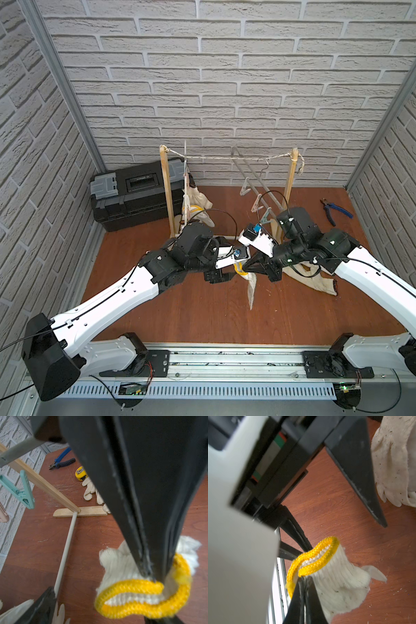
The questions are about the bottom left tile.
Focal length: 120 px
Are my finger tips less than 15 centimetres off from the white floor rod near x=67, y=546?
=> No.
